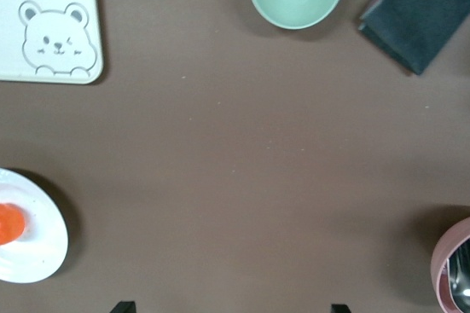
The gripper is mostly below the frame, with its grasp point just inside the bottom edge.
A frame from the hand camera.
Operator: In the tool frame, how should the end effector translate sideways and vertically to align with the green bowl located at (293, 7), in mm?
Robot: Move the gripper 62 mm to the right and 278 mm up.
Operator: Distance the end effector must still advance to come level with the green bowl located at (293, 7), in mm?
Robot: About 321 mm.
